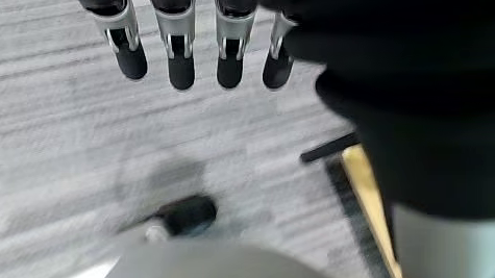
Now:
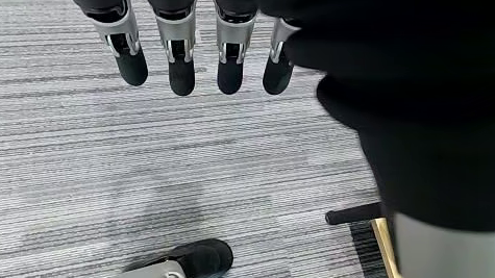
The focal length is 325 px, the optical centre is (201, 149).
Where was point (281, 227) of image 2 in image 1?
[259, 174]
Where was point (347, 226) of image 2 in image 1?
[320, 163]
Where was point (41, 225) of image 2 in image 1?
[23, 207]
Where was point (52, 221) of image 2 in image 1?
[34, 201]
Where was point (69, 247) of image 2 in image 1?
[56, 223]
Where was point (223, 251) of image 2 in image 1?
[206, 203]
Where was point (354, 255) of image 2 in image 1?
[329, 189]
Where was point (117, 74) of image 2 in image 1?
[72, 46]
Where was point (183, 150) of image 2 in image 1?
[154, 115]
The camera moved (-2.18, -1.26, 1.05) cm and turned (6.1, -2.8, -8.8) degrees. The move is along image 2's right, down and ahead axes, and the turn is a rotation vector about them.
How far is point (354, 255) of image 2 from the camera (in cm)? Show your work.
Same point in image 1: (329, 189)
Lens distortion: small
Corrected for the turn = (329, 189) rotated by (-6.1, 2.8, 8.8) degrees = (340, 247)
Shift in x = 340 − 354 = -14 px
Pixels from centre = 340 − 201 = 139 px
Depth = (focal length × move right − pixels from centre × move ahead) ÷ shift = (325 × (-2.18) − 139 × 1.05) ÷ (-14) = (-708.5 − 145.95) ÷ (-14) = -854.45 ÷ (-14) = 61.0 cm
